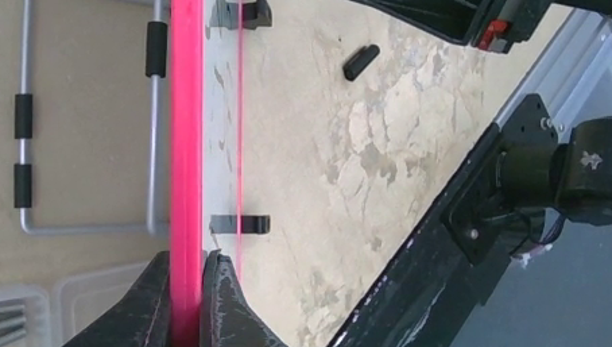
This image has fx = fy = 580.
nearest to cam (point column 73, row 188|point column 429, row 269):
Point column 73, row 188.
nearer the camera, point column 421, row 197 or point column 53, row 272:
Point column 53, row 272.
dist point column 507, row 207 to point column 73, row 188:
43 cm.
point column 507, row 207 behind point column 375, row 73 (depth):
9 cm.
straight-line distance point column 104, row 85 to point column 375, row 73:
25 cm.
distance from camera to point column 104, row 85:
36 cm.
